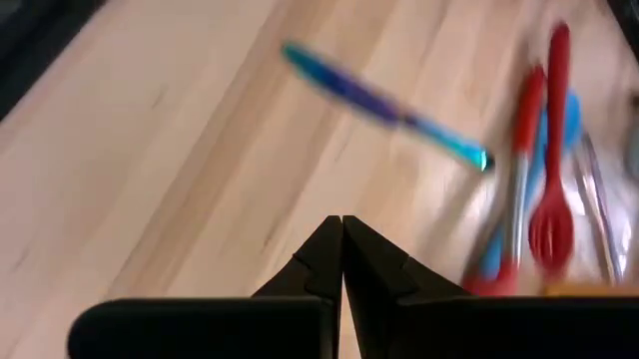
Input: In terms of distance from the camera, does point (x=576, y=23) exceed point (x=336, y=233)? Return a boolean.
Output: true
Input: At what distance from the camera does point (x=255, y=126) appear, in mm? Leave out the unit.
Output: 189
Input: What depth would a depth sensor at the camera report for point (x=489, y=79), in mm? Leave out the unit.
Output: 313
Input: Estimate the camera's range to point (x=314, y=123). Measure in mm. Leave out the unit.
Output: 210
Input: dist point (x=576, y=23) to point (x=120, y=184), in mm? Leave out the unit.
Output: 539
